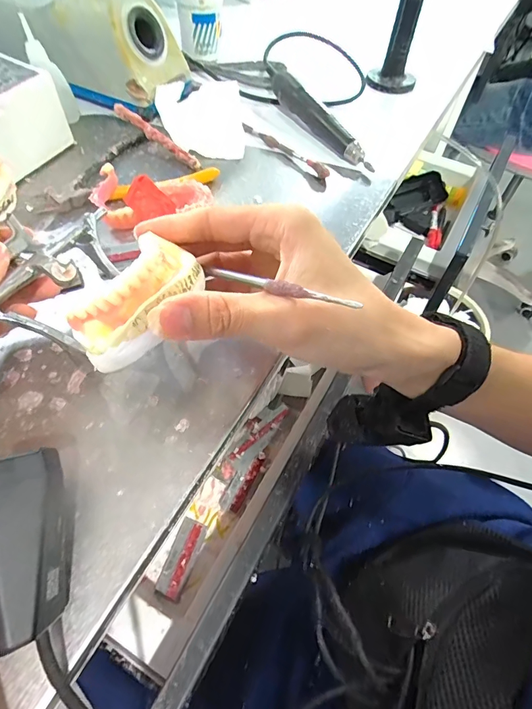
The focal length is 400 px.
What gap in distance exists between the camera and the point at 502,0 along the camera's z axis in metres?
0.80

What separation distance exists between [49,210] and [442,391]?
1.037 ft

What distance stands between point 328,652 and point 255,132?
47.4 centimetres

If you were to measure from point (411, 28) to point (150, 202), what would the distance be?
0.37 m

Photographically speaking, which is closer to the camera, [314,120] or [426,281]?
[314,120]

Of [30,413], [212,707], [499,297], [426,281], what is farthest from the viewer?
[499,297]

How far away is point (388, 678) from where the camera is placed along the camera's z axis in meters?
0.29

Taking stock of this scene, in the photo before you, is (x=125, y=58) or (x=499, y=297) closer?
(x=125, y=58)

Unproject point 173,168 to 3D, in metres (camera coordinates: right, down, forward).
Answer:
(-0.087, -0.175, 0.370)

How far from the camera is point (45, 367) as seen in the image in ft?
0.77

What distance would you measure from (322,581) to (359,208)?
32.3 cm

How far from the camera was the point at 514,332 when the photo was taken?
1479mm

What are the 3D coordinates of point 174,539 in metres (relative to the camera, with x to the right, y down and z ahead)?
(-0.080, 0.162, 0.345)

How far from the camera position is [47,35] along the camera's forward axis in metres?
0.40

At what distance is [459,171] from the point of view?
65.7 centimetres

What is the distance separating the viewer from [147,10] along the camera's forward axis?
38.5cm

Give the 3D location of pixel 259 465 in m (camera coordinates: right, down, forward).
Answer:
(-0.006, 0.107, 0.377)

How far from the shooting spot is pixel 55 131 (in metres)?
0.36

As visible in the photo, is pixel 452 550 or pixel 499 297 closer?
pixel 452 550

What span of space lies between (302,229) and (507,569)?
32.6cm

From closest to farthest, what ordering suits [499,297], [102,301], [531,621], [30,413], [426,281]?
[102,301] < [30,413] < [531,621] < [426,281] < [499,297]

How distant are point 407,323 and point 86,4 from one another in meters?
0.42

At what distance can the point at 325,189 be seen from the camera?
0.36 metres
